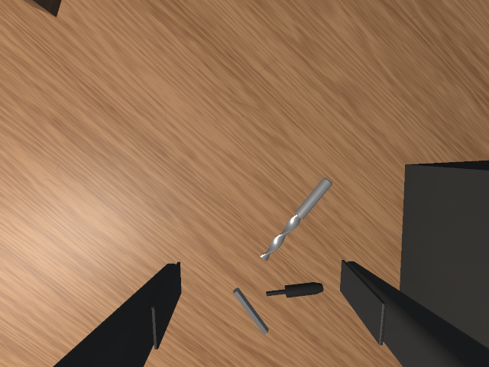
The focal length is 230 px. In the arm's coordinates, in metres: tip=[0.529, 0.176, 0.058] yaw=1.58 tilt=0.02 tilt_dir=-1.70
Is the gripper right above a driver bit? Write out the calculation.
Driver bit: pixel (250, 310)
Going straight down, the gripper lands at: (253, 219)
Error right in the picture ~ -0.003 m
Error up in the picture ~ -0.085 m
Picture right, in the arm's axes = (cos(yaw), sin(yaw)) = (cos(1.58), sin(1.58)) = (-0.009, 1.000)
Picture up, in the arm's axes = (-sin(yaw), cos(yaw)) = (-1.000, -0.009)
Move = error right * picture right + error up * picture up = -0.003 * (-0.009, 1.000) + (-0.085) * (-1.000, -0.009) = (0.085, -0.002) m
Target = tip + move = (0.529, 0.176) + (0.085, -0.002) = (0.614, 0.174) m
Length of the move = sqrt(0.085**2 + (-0.002)**2) = 0.085 m
Lined up (within 0.02 m)? 0.085 >= 0.02, so no
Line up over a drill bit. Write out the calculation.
Drill bit: pixel (299, 215)
Going straight down, the gripper lands at: (253, 219)
Error right in the picture ~ 0.038 m
Error up in the picture ~ 0.006 m
Picture right, in the arm's axes = (cos(yaw), sin(yaw)) = (cos(1.58), sin(1.58)) = (-0.009, 1.000)
Picture up, in the arm's axes = (-sin(yaw), cos(yaw)) = (-1.000, -0.009)
Move = error right * picture right + error up * picture up = 0.038 * (-0.009, 1.000) + 0.006 * (-1.000, -0.009) = (-0.006, 0.038) m
Target = tip + move = (0.529, 0.176) + (-0.006, 0.038) = (0.523, 0.214) m
Length of the move = sqrt((-0.006)**2 + 0.038**2) = 0.038 m
Already lined up (within 0.02 m)? 0.038 >= 0.02, so no
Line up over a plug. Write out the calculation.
Plug: pixel (299, 290)
Going straight down, the gripper lands at: (253, 219)
Error right in the picture ~ 0.040 m
Error up in the picture ~ -0.062 m
Picture right, in the arm's axes = (cos(yaw), sin(yaw)) = (cos(1.58), sin(1.58)) = (-0.009, 1.000)
Picture up, in the arm's axes = (-sin(yaw), cos(yaw)) = (-1.000, -0.009)
Move = error right * picture right + error up * picture up = 0.040 * (-0.009, 1.000) + (-0.062) * (-1.000, -0.009) = (0.062, 0.041) m
Target = tip + move = (0.529, 0.176) + (0.062, 0.041) = (0.591, 0.217) m
Length of the move = sqrt(0.062**2 + 0.041**2) = 0.074 m
Already lined up (within 0.02 m)? 0.074 >= 0.02, so no
